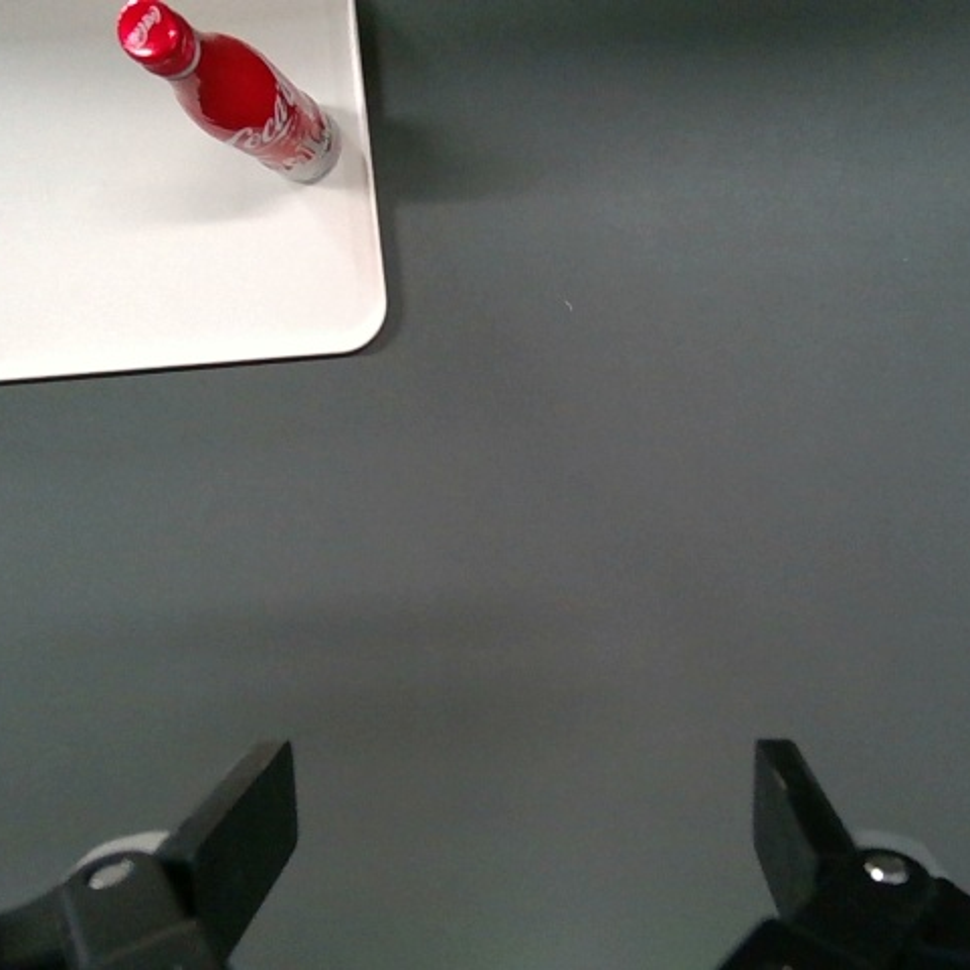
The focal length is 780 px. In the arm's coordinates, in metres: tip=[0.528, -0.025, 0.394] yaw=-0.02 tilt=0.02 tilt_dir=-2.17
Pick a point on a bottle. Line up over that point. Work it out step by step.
Bottle: pixel (239, 100)
Where the gripper would land: (560, 478)
Gap right in the picture ~ -0.159 m
Gap up in the picture ~ 0.218 m
Picture right, in the arm's axes = (cos(yaw), sin(yaw)) = (cos(-0.02), sin(-0.02)) = (1.000, -0.020)
Picture up, in the arm's axes = (-sin(yaw), cos(yaw)) = (0.020, 1.000)
Move = gap right * picture right + gap up * picture up = -0.159 * (1.000, -0.020) + 0.218 * (0.020, 1.000) = (-0.155, 0.221) m
Goal = tip + move = (0.528, -0.025) + (-0.155, 0.221) = (0.373, 0.196) m
Length of the move = sqrt((-0.155)**2 + 0.221**2) = 0.270 m
Lined up before the move (within 0.02 m)? 0.270 >= 0.02, so no
